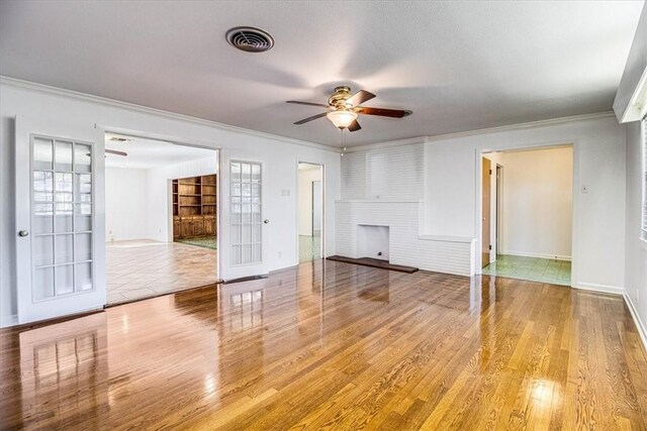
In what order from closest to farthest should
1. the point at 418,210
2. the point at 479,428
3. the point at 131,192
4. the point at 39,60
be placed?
the point at 479,428 < the point at 39,60 < the point at 418,210 < the point at 131,192

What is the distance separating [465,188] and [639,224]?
254 cm

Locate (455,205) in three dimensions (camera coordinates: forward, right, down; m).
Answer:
(5.84, 2.39, -0.18)

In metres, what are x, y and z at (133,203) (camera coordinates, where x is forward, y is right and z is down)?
(11.09, -6.53, -0.42)

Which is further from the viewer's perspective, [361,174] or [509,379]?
[361,174]

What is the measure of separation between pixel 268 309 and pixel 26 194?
9.19 feet

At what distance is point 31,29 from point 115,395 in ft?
8.74

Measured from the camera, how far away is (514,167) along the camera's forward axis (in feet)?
24.1

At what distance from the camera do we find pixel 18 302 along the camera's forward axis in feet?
10.7

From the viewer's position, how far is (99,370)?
2408mm

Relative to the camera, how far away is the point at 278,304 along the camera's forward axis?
13.2ft

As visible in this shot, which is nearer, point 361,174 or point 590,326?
point 590,326

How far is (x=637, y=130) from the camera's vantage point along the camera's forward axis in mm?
3486

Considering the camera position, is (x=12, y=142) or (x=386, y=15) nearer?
(x=386, y=15)

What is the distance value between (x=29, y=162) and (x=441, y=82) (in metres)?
4.34

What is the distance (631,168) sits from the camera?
152 inches

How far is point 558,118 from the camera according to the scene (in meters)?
4.65

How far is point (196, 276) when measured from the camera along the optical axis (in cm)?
560

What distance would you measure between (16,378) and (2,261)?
164cm

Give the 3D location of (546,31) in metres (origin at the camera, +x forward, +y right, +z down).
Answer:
(2.37, 1.64, -1.36)

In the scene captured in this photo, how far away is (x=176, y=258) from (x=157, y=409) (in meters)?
5.84

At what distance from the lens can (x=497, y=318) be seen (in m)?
3.48

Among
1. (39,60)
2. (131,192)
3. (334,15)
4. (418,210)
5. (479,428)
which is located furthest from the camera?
(131,192)
